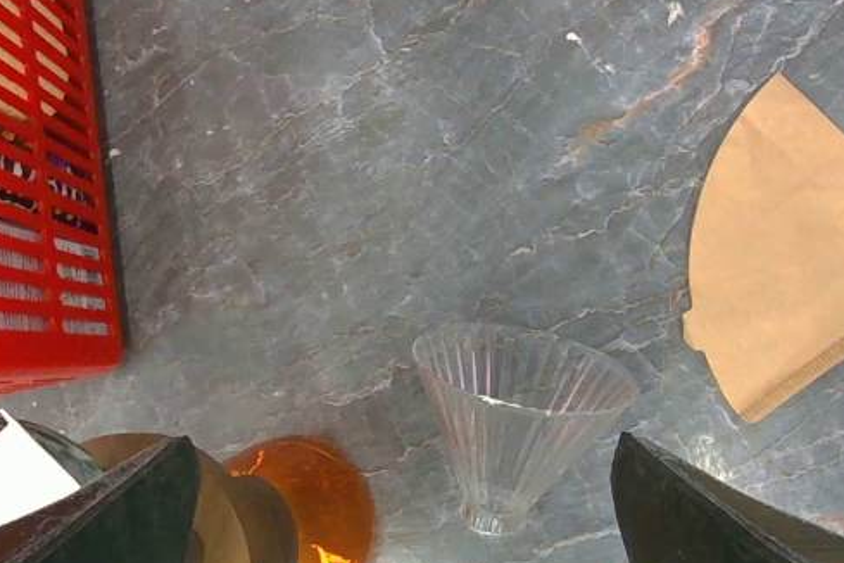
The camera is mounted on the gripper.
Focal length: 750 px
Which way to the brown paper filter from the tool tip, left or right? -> Right
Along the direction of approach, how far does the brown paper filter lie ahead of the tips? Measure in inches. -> 6.3 inches
